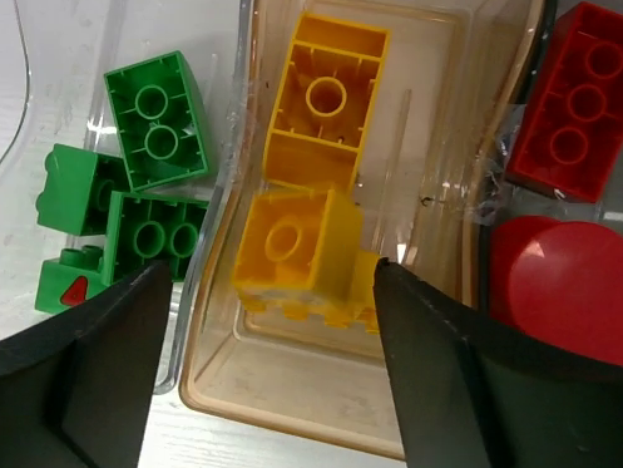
Prompt: Would the claim 'the yellow lego @ x=334, y=63 sits to the left of the red lego @ x=602, y=59 from the camera's view' be a mistake?
1) no
2) yes
Response: 1)

Prompt: Drawing a vertical line through the yellow lego @ x=334, y=63, how many of the green brick @ x=156, y=101 and the yellow lego @ x=334, y=63 lie strictly to its left in the picture: none or one?
1) one
2) none
Response: 1)

Prompt: In this frame rotated by 180 degrees, is the green brick @ x=156, y=101 to the left or right of the red lego @ x=602, y=59?
1) left
2) right
Response: 2)

